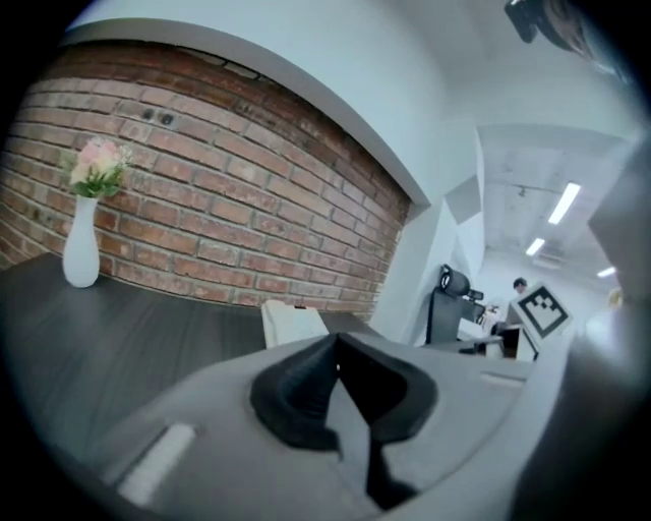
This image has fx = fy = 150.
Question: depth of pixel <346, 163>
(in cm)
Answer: 55.3 cm

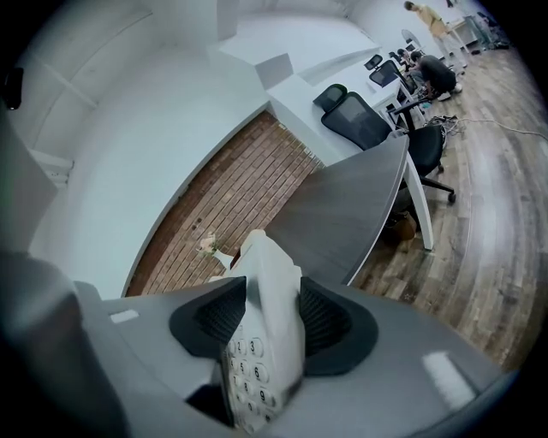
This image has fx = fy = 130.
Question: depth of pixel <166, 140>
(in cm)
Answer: 71.9 cm

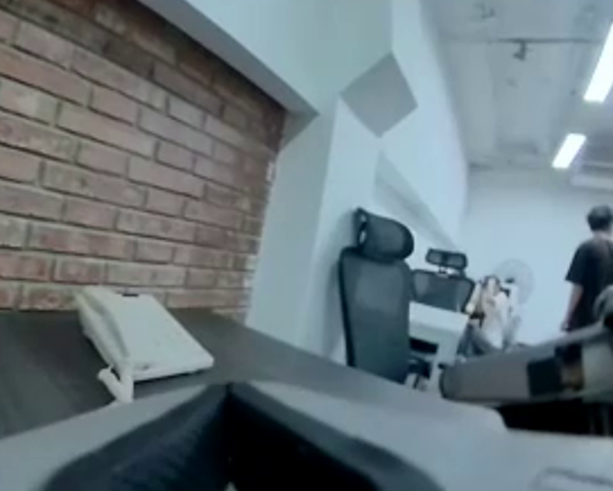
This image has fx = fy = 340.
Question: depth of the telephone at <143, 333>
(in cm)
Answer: 50.1 cm

